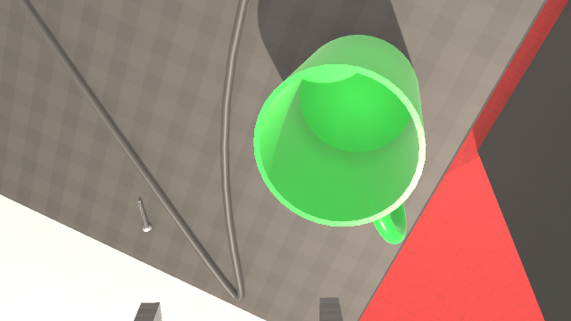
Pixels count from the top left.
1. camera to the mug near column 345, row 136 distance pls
Somewhere near 35.8 cm.
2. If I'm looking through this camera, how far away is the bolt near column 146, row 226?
I'd estimate 42.6 cm.
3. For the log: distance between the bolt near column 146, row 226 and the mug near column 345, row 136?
That's roughly 19.2 cm.
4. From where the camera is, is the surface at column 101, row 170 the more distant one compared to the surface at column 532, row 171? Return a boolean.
False
